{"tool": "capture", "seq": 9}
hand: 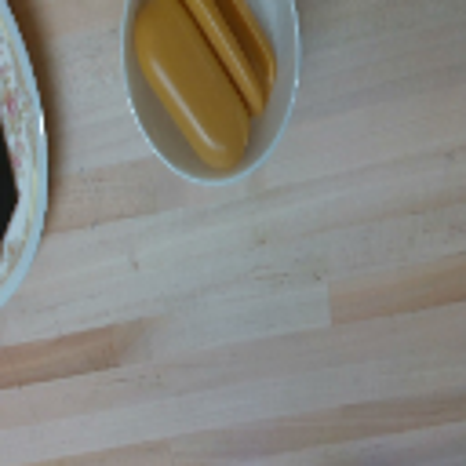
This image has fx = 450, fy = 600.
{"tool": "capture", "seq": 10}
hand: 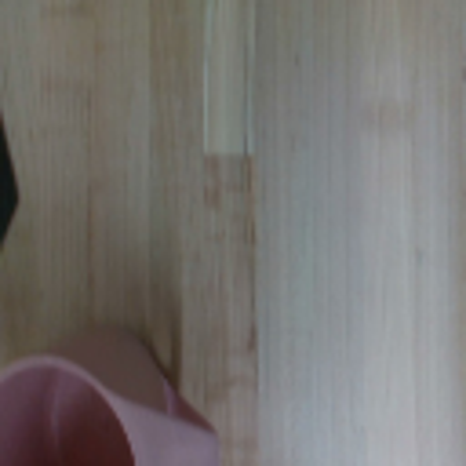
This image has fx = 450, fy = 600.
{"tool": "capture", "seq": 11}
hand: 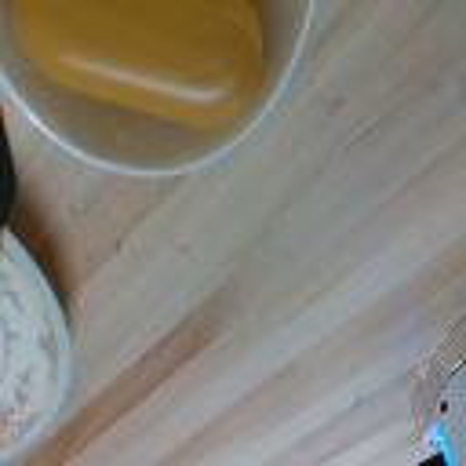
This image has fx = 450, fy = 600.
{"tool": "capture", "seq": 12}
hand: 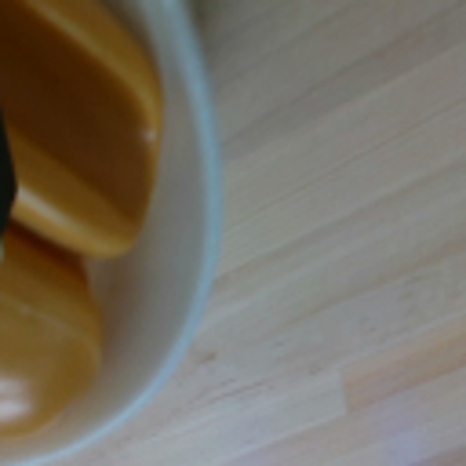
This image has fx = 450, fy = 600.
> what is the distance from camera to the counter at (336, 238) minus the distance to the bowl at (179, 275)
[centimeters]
5.7 centimetres.
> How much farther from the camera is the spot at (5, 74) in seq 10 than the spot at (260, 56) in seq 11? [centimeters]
12.0 centimetres.
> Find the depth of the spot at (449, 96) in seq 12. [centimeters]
13.9 centimetres.
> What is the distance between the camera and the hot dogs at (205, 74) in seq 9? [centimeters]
28.5 centimetres.
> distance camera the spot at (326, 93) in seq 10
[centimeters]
28.2 centimetres.
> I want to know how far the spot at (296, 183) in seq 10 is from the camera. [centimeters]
28.4 centimetres.
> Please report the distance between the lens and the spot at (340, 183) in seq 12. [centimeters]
15.1 centimetres.
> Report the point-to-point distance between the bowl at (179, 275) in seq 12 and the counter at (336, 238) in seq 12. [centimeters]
7.6 centimetres.
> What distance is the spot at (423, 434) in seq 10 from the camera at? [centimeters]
28.4 centimetres.
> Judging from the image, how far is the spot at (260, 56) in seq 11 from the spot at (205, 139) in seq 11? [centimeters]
3.2 centimetres.
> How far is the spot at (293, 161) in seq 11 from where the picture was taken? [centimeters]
24.4 centimetres.
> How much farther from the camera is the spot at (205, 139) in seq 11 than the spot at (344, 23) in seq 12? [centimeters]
5.4 centimetres.
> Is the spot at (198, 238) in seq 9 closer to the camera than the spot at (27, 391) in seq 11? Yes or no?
No.
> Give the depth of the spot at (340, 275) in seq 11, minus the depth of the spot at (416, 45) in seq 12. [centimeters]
17.0 centimetres.
